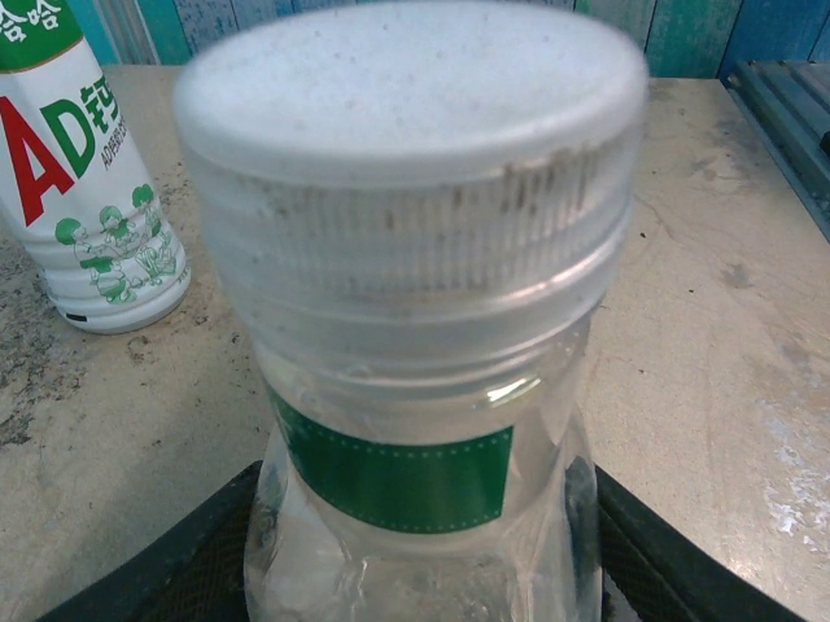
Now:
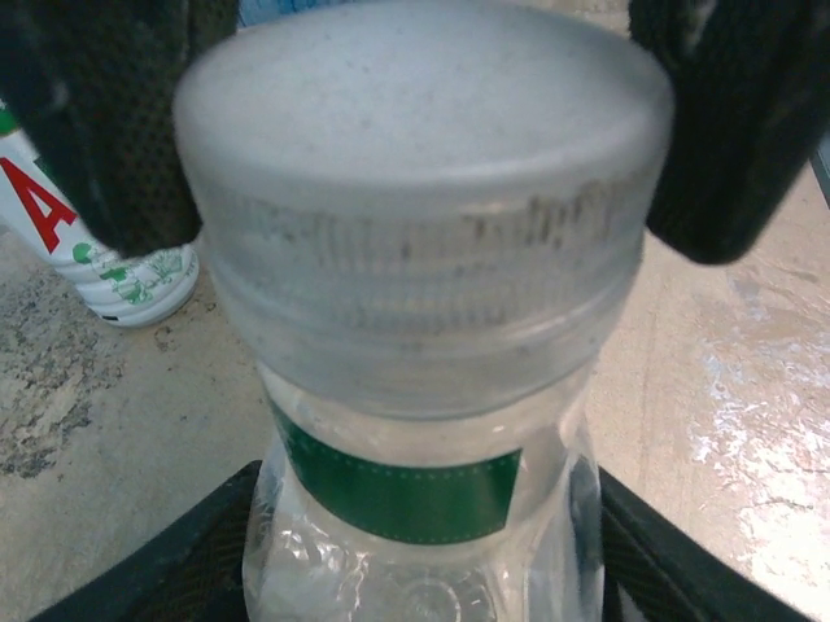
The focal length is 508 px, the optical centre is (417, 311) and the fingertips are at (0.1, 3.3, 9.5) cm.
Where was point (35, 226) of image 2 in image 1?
[19, 188]
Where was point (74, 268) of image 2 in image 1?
[52, 249]
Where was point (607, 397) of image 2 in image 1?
[670, 454]
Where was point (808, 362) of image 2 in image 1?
out of view
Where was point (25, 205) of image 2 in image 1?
[14, 160]
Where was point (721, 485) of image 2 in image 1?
[817, 563]
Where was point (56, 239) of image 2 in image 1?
[40, 208]
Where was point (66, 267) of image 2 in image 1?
[43, 246]
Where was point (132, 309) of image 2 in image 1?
[109, 309]
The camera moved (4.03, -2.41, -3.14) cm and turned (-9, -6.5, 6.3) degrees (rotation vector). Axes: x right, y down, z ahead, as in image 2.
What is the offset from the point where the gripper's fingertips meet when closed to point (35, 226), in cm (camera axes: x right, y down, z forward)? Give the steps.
Same point in image 1: (19, 188)
Lens distortion: small
Without the rotation = (19, 188) rotated by (9, 6.5, -6.3) degrees = (76, 154)
Disparity in y = 154 - 226 = -72 px
Pixels from centre = 154 - 311 = -157 px
Depth = (focal length · move down - pixels from centre · move ahead) / disparity = (508 · (-2.41) - (-157) · (-3.14)) / (-72) = (-1224.28 - 492.98) / (-72) = -1717.26 / (-72) = 23.9 cm
Right of the camera ≈ -18.3 cm
Down from the camera ≈ -4.1 cm
Offset = (right, down, depth) - fingertips = (-18.3, -4.1, 23.9) - (0.1, 3.3, 9.5) = (-18.4, -7.4, 14.4) cm
If I closed now, would that point be between the fingertips? no
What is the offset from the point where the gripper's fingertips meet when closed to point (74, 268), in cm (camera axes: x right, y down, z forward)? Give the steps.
Same point in image 1: (52, 249)
Lens distortion: small
Without the rotation = (52, 249) rotated by (9, 6.5, -6.3) degrees = (117, 209)
Disparity in y = 209 - 268 = -59 px
Pixels from centre = 209 - 311 = -102 px
Depth = (focal length · move down - pixels from centre · move ahead) / disparity = (508 · (-2.41) - (-102) · (-3.14)) / (-59) = (-1224.28 - 320.28) / (-59) = -1544.56 / (-59) = 26.2 cm
Right of the camera ≈ -18.0 cm
Down from the camera ≈ -2.2 cm
Offset = (right, down, depth) - fingertips = (-18.0, -2.2, 26.2) - (0.1, 3.3, 9.5) = (-18.1, -5.5, 16.7) cm
If I closed now, would that point be between the fingertips? no
